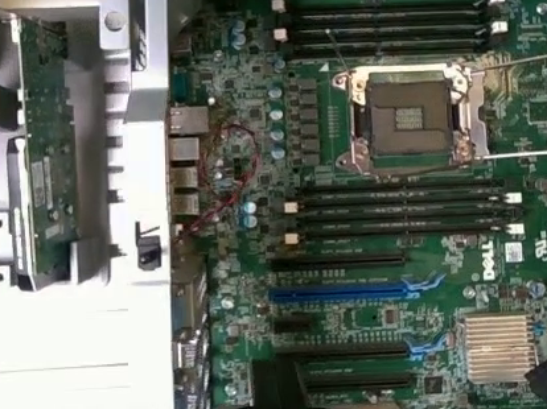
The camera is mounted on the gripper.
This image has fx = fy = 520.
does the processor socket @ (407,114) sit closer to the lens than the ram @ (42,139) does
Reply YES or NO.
NO

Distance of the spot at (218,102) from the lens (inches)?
14.0 inches

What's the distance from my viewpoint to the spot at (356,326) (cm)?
36.5 centimetres

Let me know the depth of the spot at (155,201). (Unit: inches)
8.0 inches

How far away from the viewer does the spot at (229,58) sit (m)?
0.357 metres

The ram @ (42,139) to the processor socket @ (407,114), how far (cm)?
24.1 centimetres

